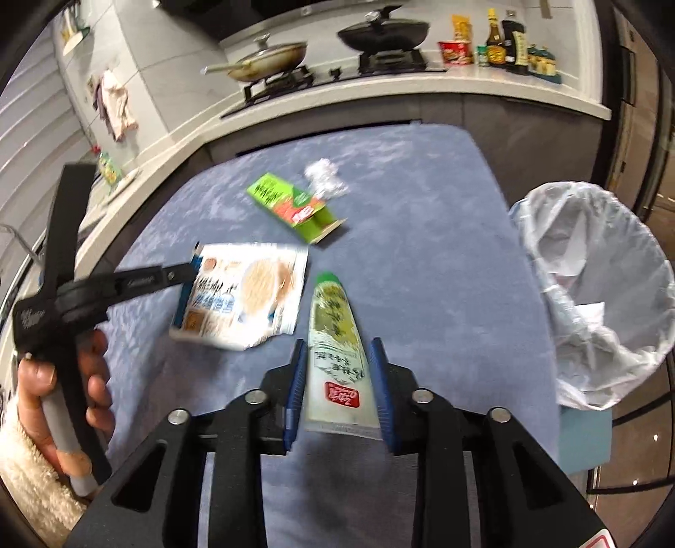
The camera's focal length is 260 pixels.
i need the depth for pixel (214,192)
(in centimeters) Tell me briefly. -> Looks like 43.7 centimeters.
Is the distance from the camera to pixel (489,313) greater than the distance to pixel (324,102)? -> nope
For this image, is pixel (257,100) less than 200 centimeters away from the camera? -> yep
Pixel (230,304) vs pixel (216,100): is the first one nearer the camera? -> yep
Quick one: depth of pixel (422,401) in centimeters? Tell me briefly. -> 7.3 centimeters from the camera.
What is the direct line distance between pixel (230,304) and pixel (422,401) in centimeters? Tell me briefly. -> About 18.4 centimeters, straight-line.
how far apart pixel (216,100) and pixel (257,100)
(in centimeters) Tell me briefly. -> They're about 32.6 centimeters apart.
